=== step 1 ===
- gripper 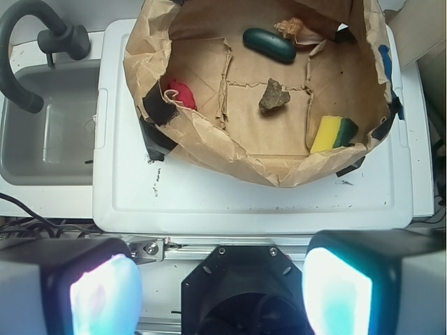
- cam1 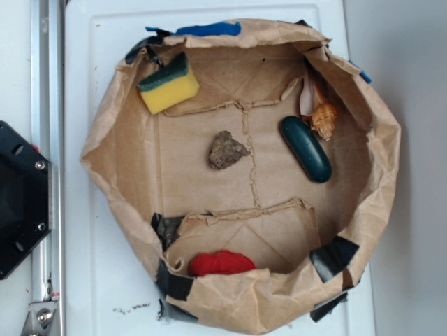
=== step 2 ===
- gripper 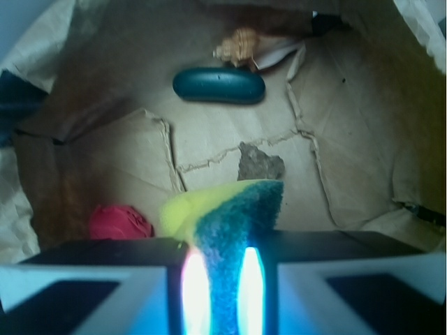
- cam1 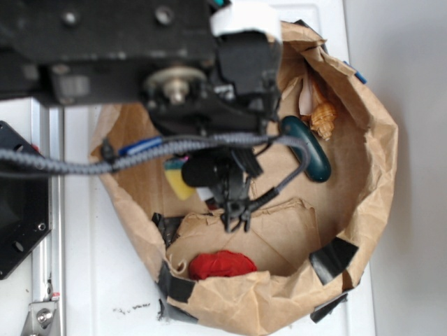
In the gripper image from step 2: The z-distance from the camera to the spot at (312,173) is 18 centimeters.
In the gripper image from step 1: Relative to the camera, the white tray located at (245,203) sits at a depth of 29 centimeters.
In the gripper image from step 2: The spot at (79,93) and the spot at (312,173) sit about 19 centimeters from each other.
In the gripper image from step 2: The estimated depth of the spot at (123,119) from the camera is 19 centimeters.
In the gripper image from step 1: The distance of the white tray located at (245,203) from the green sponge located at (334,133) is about 13 centimeters.
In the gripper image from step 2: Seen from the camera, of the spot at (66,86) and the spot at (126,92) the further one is the spot at (126,92).
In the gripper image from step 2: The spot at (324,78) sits 18 centimeters from the camera.
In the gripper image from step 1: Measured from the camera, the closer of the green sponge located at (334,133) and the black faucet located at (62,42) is the green sponge.
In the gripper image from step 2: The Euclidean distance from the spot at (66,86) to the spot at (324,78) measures 20 centimeters.
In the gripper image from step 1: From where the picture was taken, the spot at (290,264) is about 26 centimeters away.
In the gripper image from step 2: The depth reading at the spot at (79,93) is 17 centimeters.
